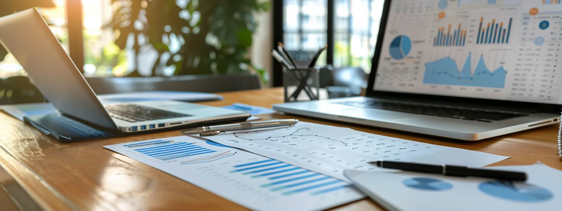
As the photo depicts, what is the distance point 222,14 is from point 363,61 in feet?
6.51

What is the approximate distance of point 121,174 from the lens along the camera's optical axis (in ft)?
1.38

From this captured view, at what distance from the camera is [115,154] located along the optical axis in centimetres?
52

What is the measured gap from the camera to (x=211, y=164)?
454 mm

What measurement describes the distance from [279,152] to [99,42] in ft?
13.5

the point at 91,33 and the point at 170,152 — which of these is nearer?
the point at 170,152

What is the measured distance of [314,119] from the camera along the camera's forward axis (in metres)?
0.81

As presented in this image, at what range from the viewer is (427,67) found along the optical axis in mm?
912

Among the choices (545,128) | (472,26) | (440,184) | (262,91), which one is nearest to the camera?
(440,184)

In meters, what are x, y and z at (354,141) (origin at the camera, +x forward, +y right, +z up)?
(0.57, 0.10, -0.05)

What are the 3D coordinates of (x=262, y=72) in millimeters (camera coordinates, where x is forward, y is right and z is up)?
(3977, -181, 326)

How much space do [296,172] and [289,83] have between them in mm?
603

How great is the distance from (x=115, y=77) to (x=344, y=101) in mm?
1131

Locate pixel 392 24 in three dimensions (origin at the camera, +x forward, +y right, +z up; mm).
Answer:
(993, 274, 200)

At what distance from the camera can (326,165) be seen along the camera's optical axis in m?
0.44

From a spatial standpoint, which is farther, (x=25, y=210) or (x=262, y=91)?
(x=262, y=91)

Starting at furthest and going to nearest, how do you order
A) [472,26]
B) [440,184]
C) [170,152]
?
1. [472,26]
2. [170,152]
3. [440,184]

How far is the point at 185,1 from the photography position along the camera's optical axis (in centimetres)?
425

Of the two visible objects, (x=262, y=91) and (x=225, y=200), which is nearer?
(x=225, y=200)

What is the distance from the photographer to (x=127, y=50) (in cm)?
408

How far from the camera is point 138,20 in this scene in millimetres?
3223

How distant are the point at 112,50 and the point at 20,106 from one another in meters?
3.42

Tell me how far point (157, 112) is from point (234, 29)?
2706 millimetres
